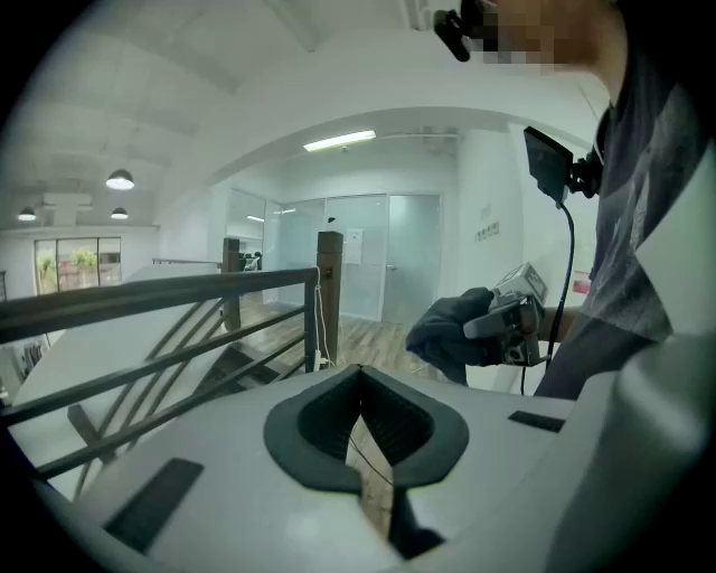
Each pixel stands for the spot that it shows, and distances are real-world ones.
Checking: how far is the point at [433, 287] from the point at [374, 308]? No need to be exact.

Approx. 1.1 metres

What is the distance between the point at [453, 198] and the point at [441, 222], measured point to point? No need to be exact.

Approx. 0.5 metres

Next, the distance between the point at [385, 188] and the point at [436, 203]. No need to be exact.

Approx. 0.9 metres

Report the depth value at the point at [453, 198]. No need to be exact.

Approx. 2.4 metres

